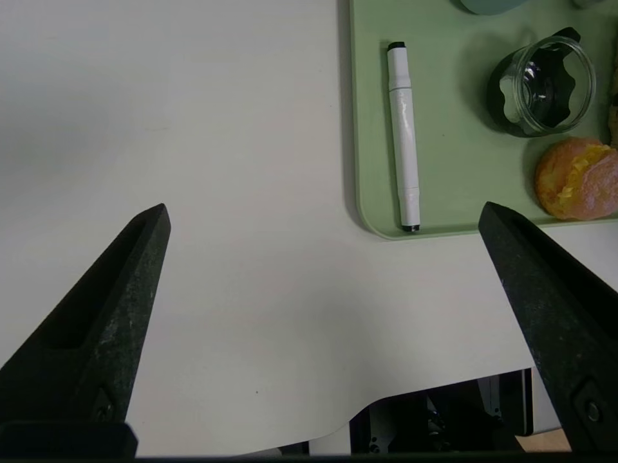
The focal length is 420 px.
Operator: Quick one: depth of the tray at x=461, y=186? No need to be exact. Tell me briefly.
Robot: From the viewpoint of this photo, the tray at x=461, y=186 is 15 inches away.
Operator: Does the point at x=138, y=167 appear deeper in the image than the point at x=543, y=403? (yes/no)
Robot: no
Operator: What's the range from the camera to the point at x=1, y=133? No need to be exact. Tell me briefly.
Robot: The distance from the camera to the point at x=1, y=133 is 11 inches.
